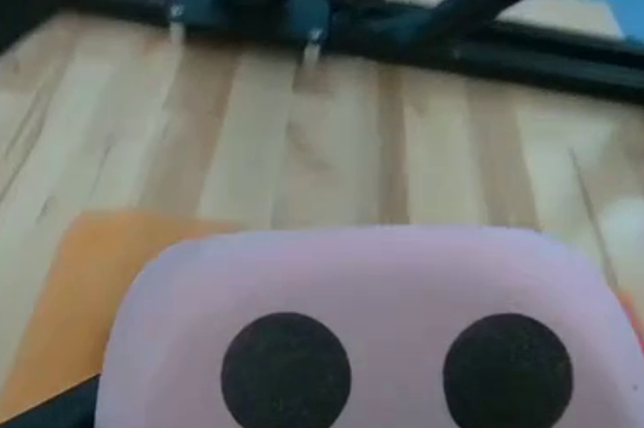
<question>how far the pink die from gripper fingers
Measure in cm. Digits only.</question>
<answer>3.6</answer>
